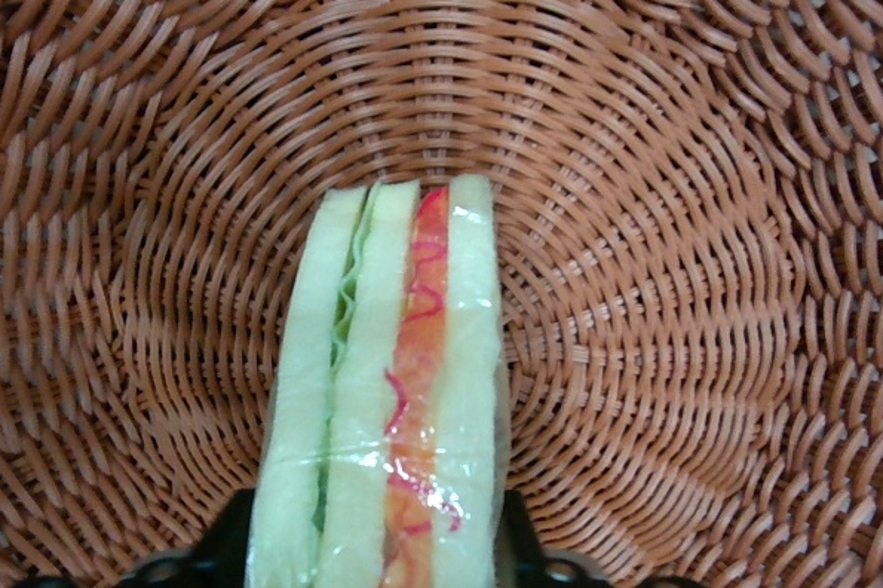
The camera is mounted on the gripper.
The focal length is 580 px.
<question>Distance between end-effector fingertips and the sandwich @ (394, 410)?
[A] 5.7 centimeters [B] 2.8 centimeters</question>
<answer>[A] 5.7 centimeters</answer>
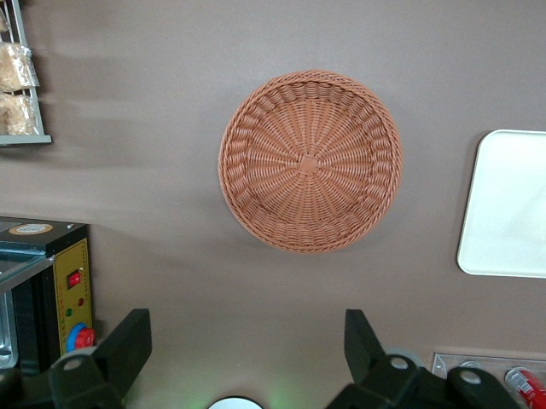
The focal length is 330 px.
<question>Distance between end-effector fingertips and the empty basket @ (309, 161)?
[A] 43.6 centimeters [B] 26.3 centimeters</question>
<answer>[A] 43.6 centimeters</answer>
